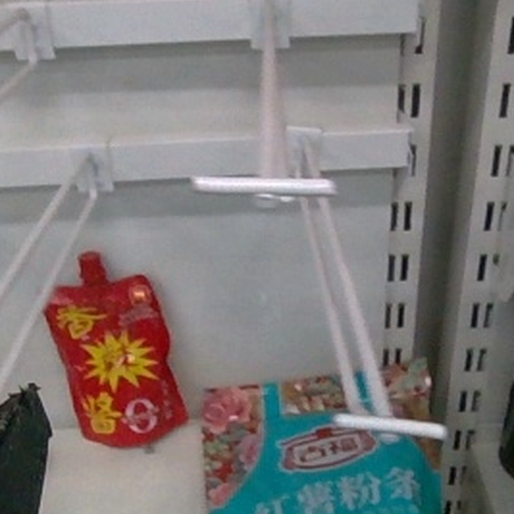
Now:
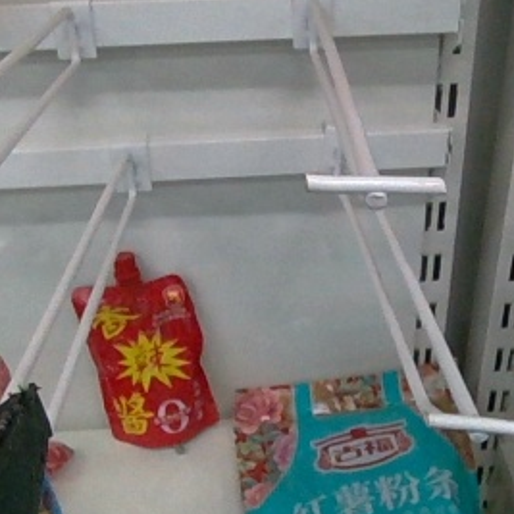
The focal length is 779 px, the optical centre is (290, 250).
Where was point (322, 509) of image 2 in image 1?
[284, 509]
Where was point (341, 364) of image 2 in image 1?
[310, 364]
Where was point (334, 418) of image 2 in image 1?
[301, 418]
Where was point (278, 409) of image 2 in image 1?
[246, 408]
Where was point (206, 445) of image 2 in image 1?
[175, 445]
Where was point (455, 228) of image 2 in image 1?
[421, 228]
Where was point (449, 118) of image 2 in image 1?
[412, 118]
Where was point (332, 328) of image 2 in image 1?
[300, 328]
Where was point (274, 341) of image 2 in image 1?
[242, 341]
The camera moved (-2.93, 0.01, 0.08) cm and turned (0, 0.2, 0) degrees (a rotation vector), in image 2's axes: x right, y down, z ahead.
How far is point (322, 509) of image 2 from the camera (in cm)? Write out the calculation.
Same point in image 1: (284, 509)
Lens distortion: small
Without the rotation = (284, 509) rotated by (0, -0.2, 0) degrees = (281, 509)
Shift in x = 281 - 322 = -41 px
Pixels from centre = 281 - 290 = -9 px
Depth = (focal length · move right - pixels from centre · move ahead) / shift = (779 · (-2.93) - (-9) · 0.08) / (-41) = (-2282.47 - (-0.72)) / (-41) = -2281.75 / (-41) = 55.7 cm
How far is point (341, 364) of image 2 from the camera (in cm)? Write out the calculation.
Same point in image 1: (310, 364)
Lens distortion: small
Without the rotation = (310, 364) rotated by (0, -0.2, 0) degrees = (307, 364)
Shift in x = 307 - 341 = -34 px
Pixels from centre = 307 - 290 = 17 px
Depth = (focal length · move right - pixels from centre · move ahead) / shift = (779 · (-2.93) - 17 · 0.08) / (-34) = (-2282.47 - 1.36) / (-34) = -2283.83 / (-34) = 67.2 cm
